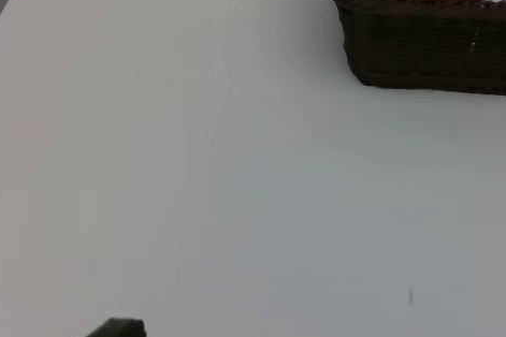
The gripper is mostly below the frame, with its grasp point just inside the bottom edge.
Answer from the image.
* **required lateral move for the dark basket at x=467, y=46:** Right.
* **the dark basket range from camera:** 505 millimeters.
